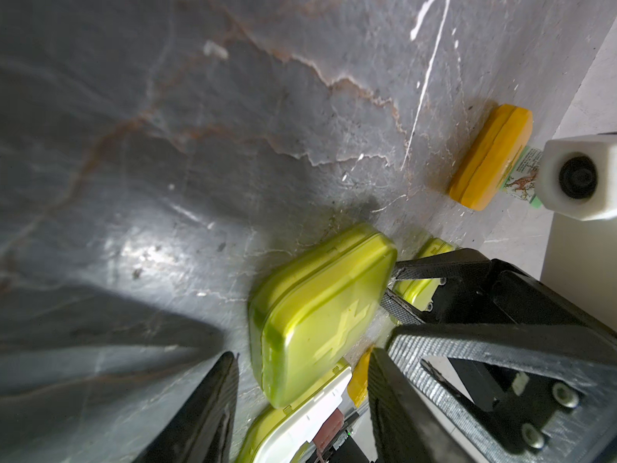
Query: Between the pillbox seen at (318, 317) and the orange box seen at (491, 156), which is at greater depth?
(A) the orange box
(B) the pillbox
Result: A
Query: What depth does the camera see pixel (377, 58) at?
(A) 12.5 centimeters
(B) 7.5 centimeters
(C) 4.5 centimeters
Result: B
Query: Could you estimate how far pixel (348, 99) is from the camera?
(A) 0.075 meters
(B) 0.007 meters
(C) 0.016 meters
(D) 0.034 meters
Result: A
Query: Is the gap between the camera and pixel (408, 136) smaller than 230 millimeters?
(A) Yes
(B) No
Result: A
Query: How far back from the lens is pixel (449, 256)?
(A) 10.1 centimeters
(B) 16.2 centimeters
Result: B
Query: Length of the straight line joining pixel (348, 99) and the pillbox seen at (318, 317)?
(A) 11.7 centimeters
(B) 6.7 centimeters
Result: B
